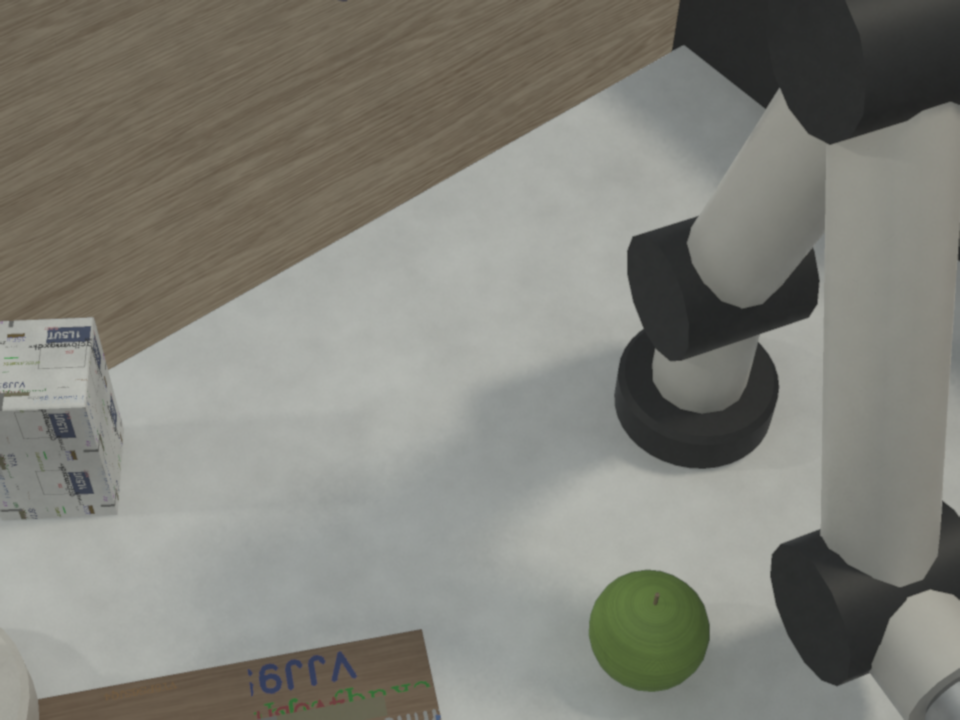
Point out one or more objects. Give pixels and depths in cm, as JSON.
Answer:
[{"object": "box", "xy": [57, 422], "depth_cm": 90.4}]

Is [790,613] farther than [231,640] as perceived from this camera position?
No

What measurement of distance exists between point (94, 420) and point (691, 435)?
36.2 centimetres

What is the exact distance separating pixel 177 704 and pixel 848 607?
0.381 meters

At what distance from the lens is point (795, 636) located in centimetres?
86.6

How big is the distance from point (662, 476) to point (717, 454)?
38 mm

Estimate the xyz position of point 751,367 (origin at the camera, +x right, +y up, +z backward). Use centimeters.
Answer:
(17.5, -0.5, -102.4)

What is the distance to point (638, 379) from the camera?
101.6 centimetres

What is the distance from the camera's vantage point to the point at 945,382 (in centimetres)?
76.3

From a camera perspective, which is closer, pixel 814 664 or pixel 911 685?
pixel 911 685

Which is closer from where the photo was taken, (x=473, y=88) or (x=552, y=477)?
(x=552, y=477)

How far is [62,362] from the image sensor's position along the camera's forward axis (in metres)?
0.912

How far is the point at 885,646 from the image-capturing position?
2.655 ft

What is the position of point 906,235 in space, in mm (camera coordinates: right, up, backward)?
(190, 55, -708)

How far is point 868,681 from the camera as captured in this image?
0.931 m

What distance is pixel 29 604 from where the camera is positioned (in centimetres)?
94.8

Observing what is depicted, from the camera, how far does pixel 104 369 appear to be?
96.2cm
